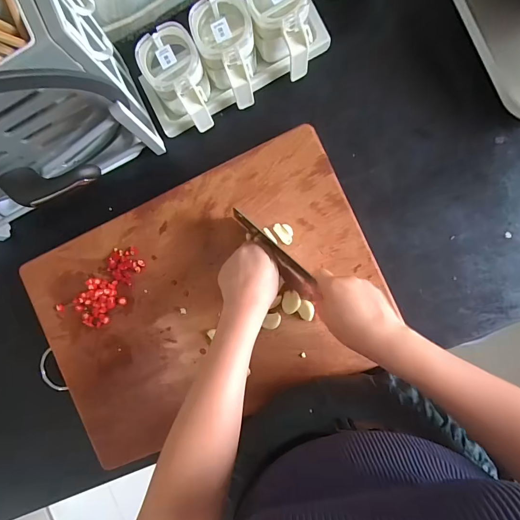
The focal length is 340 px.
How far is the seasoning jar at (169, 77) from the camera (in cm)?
45.8
